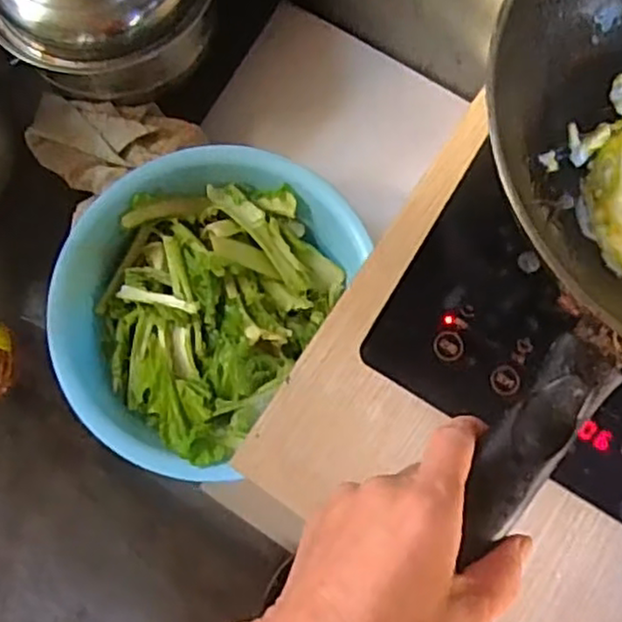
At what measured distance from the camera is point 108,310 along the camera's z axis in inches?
28.54

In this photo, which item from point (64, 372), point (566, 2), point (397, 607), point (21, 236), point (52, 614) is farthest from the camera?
point (52, 614)

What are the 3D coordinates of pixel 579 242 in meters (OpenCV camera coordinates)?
(0.164, -0.043, 0.433)

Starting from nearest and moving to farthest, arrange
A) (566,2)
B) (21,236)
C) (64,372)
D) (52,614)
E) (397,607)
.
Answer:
(397,607) → (566,2) → (64,372) → (21,236) → (52,614)

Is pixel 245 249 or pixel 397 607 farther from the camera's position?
pixel 245 249

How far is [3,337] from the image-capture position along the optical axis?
4.074 ft

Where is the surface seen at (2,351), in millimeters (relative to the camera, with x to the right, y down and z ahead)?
(-538, 70, 1212)

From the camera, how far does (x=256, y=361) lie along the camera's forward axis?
2.269ft

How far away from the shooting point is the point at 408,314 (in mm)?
433

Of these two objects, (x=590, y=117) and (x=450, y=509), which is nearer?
(x=450, y=509)

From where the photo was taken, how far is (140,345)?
0.71 m

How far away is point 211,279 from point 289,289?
81mm

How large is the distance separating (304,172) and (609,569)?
436 mm

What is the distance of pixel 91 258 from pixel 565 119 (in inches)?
18.31

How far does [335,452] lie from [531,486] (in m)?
0.17

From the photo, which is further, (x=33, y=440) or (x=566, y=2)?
(x=33, y=440)

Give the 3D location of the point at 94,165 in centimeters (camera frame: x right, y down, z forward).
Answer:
(-23.5, -15.8, 74.3)

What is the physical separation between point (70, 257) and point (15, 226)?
0.715 feet

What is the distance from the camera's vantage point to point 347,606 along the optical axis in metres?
0.27

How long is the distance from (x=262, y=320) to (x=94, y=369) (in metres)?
0.18

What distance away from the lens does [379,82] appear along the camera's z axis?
0.85m

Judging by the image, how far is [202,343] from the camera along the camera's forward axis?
0.69 metres

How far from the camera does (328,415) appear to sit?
0.48 metres
